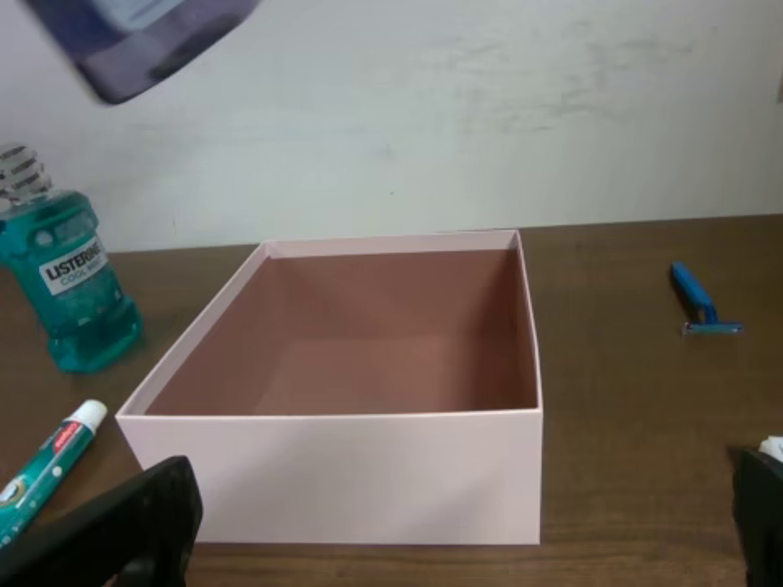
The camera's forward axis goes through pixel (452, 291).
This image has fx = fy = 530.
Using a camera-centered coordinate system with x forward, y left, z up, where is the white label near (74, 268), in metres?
0.401, 0.289, 0.018
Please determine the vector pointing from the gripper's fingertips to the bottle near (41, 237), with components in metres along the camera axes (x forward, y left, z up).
0.287, 0.299, 0.075
